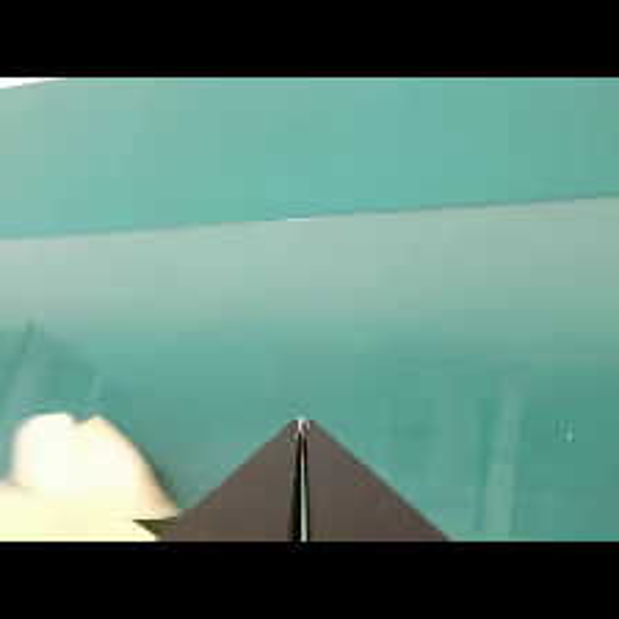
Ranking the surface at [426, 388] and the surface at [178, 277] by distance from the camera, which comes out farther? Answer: the surface at [178, 277]
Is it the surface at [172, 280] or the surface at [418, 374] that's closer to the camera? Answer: the surface at [418, 374]
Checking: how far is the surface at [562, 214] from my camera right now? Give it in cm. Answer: approx. 63.4 centimetres
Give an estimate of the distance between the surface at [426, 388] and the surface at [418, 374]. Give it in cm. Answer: approx. 1.7 centimetres
